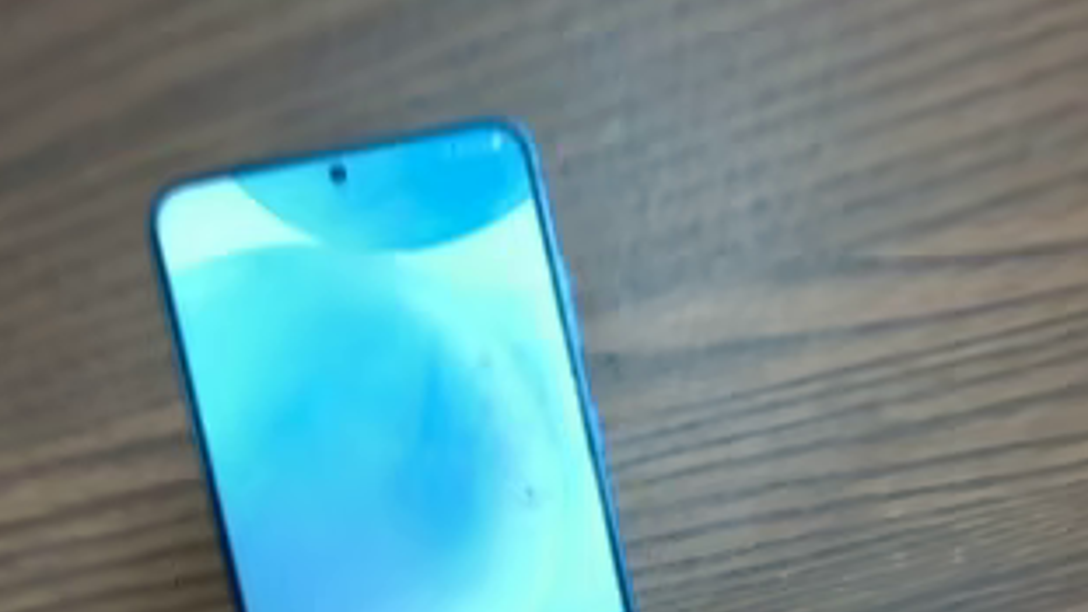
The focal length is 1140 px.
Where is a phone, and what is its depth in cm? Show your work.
Pixel: (358, 260)
Opposite edges: (231, 582), (607, 498)
Size in the image = sqrt((607 - 231)^2 + (582 - 498)^2) = 385 px
Actual size: about 7.4 cm
Depth = focal length * actual size / size in the image = 1140 * 7.4 / 385 = 21.9 cm
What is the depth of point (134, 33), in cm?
22.0
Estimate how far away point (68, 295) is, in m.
0.221
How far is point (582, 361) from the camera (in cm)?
23.0
